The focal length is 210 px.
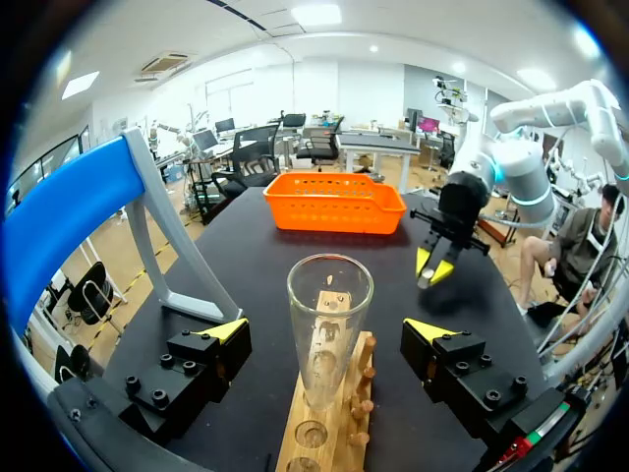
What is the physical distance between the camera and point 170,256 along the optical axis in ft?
5.157

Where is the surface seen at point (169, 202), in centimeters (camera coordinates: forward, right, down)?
(16.7, -15.8, -4.5)

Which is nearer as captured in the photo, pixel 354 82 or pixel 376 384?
pixel 376 384

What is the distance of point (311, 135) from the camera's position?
3.281 metres

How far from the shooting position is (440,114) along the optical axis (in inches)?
152.31

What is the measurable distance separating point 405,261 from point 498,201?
3.970 meters

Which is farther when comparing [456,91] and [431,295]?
[456,91]

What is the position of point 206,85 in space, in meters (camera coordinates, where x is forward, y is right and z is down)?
(3.906, -3.354, -4.608)

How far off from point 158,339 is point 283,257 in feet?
0.900

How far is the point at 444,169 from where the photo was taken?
395.6 cm

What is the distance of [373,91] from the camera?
12.498ft

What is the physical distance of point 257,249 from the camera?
1.336ft

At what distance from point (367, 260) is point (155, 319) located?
398mm

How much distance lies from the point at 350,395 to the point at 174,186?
4.643m

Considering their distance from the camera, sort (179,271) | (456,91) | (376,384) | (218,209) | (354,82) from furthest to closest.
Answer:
(354,82), (218,209), (456,91), (179,271), (376,384)

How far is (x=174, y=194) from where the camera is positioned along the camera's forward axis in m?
2.956

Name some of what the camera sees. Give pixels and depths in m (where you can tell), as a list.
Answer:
- wooden rack [329,418]: 0.156 m
- clear glass test tube [329,329]
- orange basket [334,202]: 0.391 m

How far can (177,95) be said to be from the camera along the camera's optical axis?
3.293m
